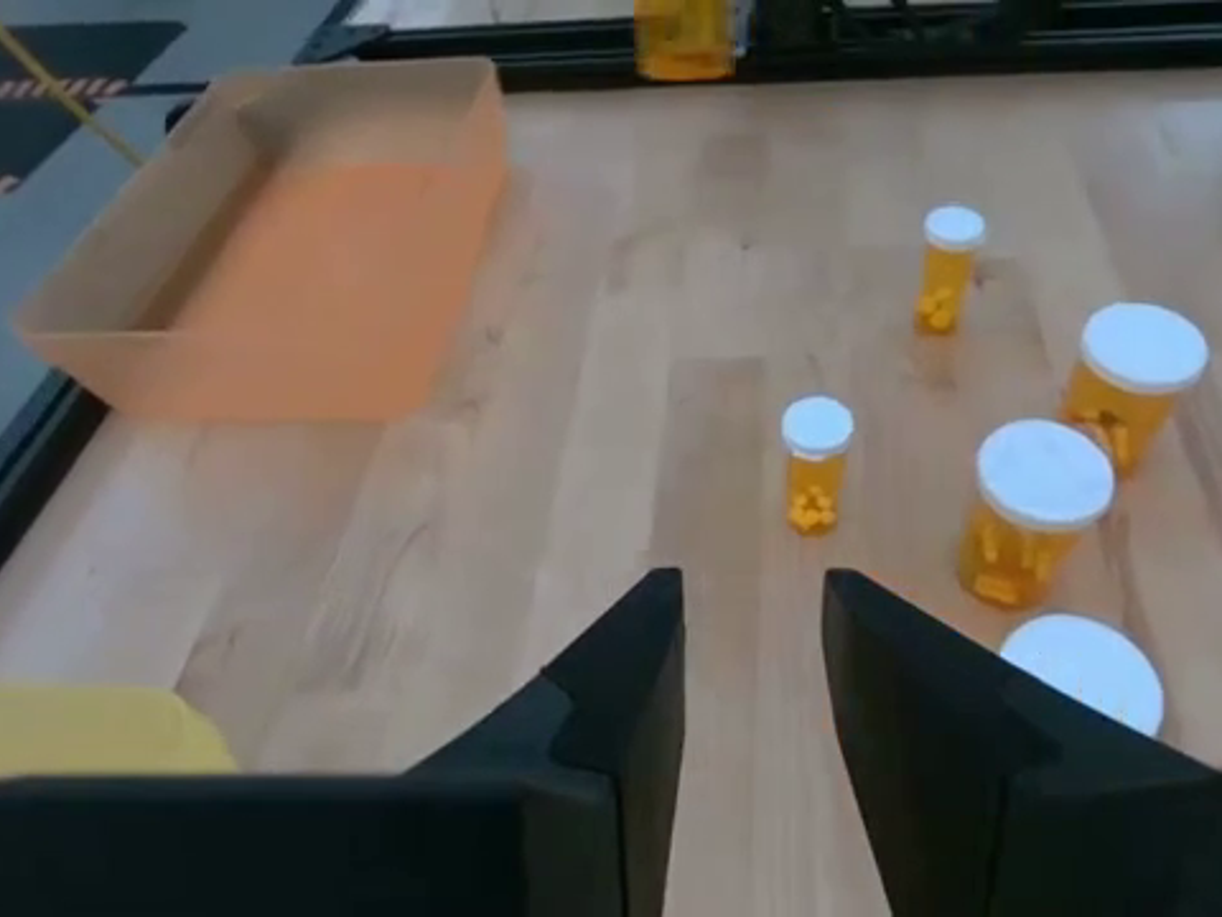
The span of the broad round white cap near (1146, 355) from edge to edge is 1.8 inches.
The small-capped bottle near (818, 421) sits 12.2 inches from the camera.
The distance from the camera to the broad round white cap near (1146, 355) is 12.3 inches.
